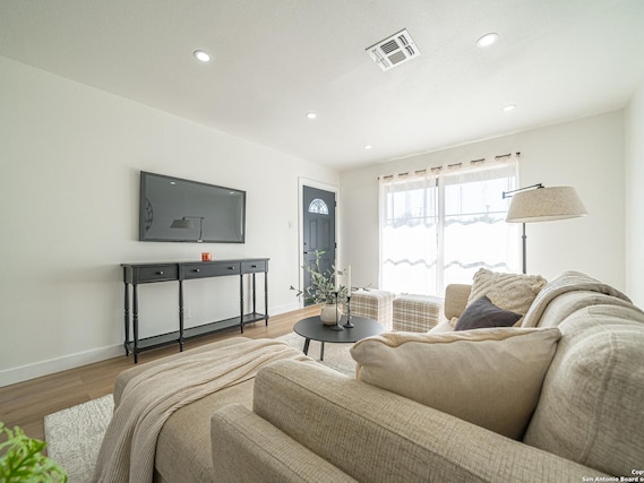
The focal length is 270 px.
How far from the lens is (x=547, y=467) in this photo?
0.44 m

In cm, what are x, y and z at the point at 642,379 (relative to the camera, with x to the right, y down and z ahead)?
(50, 22, 44)

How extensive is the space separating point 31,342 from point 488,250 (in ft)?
16.2

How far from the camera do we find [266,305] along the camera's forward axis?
11.9 ft

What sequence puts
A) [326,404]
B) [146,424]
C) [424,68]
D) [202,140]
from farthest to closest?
1. [202,140]
2. [424,68]
3. [146,424]
4. [326,404]

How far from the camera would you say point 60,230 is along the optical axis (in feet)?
7.62

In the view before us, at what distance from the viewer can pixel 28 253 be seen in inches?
85.7

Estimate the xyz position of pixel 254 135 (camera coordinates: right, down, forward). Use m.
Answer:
(-0.90, -1.40, 3.58)

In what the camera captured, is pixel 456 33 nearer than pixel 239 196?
Yes

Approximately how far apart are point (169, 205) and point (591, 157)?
476 cm

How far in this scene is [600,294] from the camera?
89 centimetres

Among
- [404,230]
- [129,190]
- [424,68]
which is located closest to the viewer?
[424,68]

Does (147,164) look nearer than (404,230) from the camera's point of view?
Yes

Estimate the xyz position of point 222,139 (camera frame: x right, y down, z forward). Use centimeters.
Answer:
(-128, -131, 348)

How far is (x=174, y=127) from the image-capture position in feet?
9.92

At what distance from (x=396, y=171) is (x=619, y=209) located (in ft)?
8.84

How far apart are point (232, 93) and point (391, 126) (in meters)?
1.86

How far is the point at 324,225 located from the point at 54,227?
143 inches

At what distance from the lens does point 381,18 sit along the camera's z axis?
5.79 ft

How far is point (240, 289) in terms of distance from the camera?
3.40 m

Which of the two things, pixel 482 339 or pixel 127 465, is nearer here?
pixel 482 339

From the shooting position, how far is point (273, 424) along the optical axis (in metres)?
0.72

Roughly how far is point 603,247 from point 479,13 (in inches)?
117
